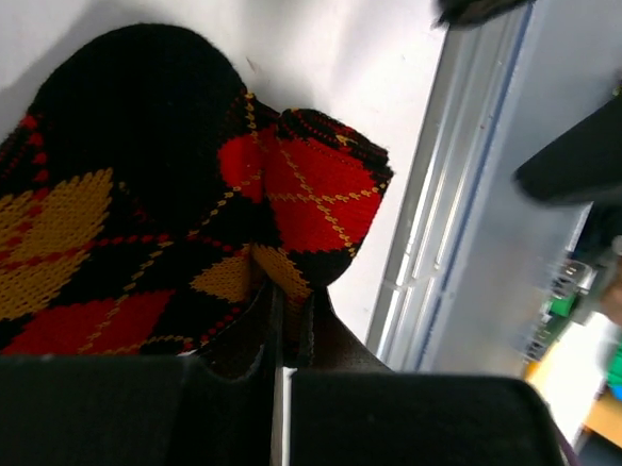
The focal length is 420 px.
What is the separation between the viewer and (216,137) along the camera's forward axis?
11.2 cm

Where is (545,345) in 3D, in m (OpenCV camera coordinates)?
(0.393, 0.188, 0.684)

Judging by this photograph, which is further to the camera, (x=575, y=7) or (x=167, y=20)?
(x=575, y=7)

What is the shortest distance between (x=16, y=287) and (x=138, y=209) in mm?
32

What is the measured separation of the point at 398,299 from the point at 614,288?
0.770 m

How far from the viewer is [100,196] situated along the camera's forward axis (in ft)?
0.321

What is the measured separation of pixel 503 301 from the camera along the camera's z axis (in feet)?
1.473

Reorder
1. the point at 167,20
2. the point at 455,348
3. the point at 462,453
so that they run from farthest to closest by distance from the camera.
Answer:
1. the point at 455,348
2. the point at 167,20
3. the point at 462,453

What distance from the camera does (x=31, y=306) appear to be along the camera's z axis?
0.096 meters

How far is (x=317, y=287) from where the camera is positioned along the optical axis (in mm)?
128

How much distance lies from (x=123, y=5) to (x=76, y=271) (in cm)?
6.3

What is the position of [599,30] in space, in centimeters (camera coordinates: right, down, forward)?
(25.3, -17.8, 36.0)

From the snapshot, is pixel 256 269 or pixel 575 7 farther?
pixel 575 7

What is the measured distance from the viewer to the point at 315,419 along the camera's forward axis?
3.2cm

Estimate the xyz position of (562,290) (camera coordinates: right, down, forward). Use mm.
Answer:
(403, 93, 654)

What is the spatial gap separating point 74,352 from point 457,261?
0.253 metres

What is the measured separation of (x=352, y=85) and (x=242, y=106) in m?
0.061

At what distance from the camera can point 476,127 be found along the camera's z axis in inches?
9.81

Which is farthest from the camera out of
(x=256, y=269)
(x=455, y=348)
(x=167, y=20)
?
(x=455, y=348)

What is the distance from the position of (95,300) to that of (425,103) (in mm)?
169

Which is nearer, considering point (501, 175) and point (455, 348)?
point (501, 175)

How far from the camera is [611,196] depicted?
8.7cm

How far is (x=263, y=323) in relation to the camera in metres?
0.098
